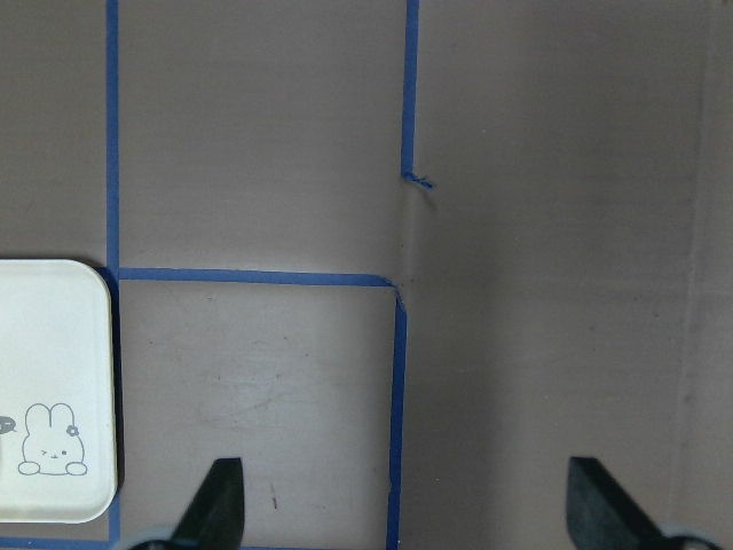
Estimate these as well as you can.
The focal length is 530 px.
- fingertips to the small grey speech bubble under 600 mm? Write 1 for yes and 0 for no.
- 1
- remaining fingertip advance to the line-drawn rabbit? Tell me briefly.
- Looks like 276 mm.
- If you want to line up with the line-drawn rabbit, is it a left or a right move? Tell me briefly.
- I'd say left.
